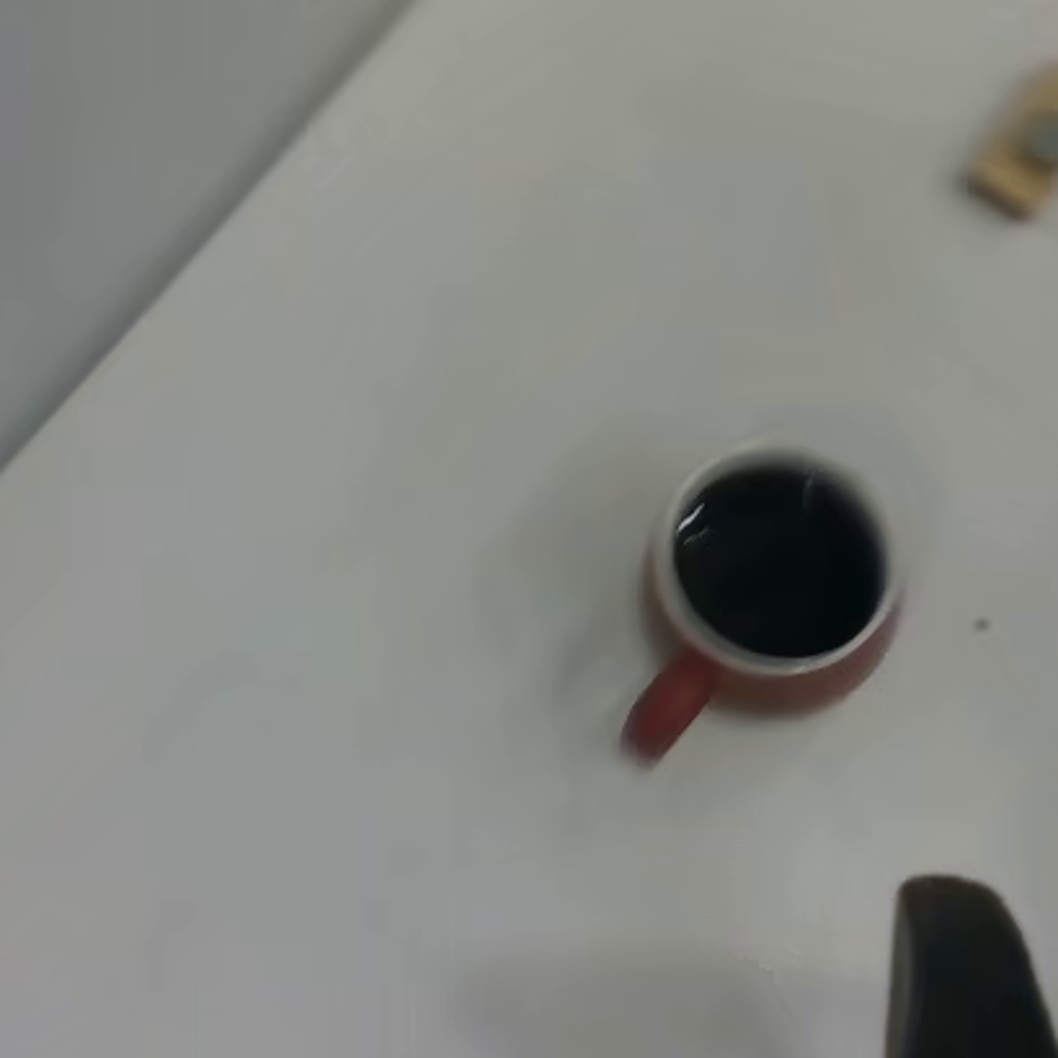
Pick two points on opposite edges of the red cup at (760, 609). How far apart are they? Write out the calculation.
Physical size ~ 8.1 cm
Edges: (648, 594), (893, 628)
Size in pixels = sqrt((893 - 648)**2 + (628 - 594)**2) = 247 px
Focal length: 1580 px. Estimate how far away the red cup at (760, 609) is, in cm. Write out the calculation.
Depth = focal length * physical size / size in pixels = 1580 * 8.1 / 247 = 51.8 cm
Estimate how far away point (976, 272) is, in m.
0.64
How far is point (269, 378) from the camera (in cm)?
64.3
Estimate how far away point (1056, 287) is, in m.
0.64
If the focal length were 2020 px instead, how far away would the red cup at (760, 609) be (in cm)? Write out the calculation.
Depth = focal length * physical size / size in pixels = 2020 * 8.1 / 247 = 66.2 cm
